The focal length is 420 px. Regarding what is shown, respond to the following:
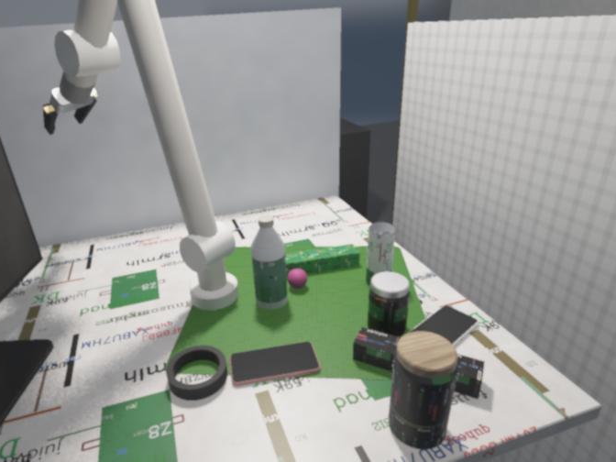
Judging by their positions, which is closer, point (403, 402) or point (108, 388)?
point (403, 402)

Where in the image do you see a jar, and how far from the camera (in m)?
(389,303), 0.714 m

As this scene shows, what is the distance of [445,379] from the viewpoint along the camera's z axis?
509 millimetres

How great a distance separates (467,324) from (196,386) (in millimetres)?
485

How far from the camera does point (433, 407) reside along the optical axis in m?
0.522

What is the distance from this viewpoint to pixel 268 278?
0.800m

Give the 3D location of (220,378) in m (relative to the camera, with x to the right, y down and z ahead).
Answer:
(-0.138, 0.231, 0.644)

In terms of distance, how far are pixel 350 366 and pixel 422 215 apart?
776mm

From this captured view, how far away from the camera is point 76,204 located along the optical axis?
1082 millimetres

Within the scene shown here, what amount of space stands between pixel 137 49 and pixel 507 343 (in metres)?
0.796

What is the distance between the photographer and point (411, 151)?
1352mm

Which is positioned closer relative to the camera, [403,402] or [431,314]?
[403,402]

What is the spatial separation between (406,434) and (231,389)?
26.7cm

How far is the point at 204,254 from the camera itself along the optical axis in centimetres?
76.4

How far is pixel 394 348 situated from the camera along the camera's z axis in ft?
2.224

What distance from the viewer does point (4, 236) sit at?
0.723 m

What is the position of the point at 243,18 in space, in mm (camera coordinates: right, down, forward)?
(-166, -542, 1054)

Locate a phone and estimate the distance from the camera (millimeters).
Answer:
(273, 363), 689 millimeters

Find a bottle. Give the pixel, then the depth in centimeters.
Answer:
[269, 266], 78.8 centimeters

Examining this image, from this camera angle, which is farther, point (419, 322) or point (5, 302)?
point (5, 302)
